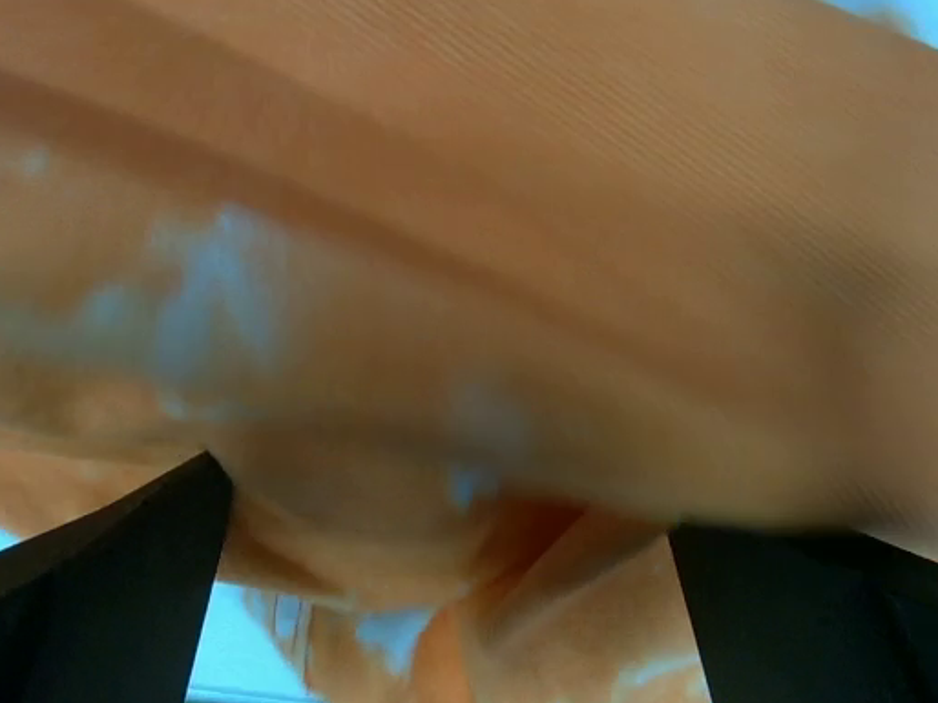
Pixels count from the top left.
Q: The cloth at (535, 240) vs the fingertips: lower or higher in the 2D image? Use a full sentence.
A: The cloth at (535, 240) is higher in the 2D image.
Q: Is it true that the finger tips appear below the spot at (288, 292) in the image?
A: Yes.
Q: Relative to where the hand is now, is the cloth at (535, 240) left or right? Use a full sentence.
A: With respect to the fingers, the cloth is located on the right.
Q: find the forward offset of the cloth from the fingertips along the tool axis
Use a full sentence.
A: The approach-axis offset between the TCP and the cloth is 1.3 centimetres.
